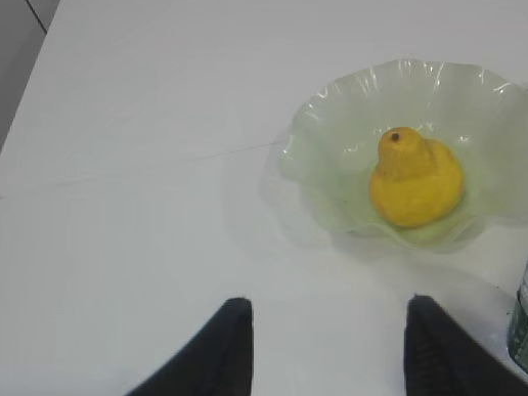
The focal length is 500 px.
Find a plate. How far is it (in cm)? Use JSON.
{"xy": [330, 125], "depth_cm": 46.6}
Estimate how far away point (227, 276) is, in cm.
41.1
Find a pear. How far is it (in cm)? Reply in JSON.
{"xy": [416, 179], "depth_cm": 37.5}
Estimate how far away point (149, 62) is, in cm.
64.6
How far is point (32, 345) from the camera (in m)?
0.392
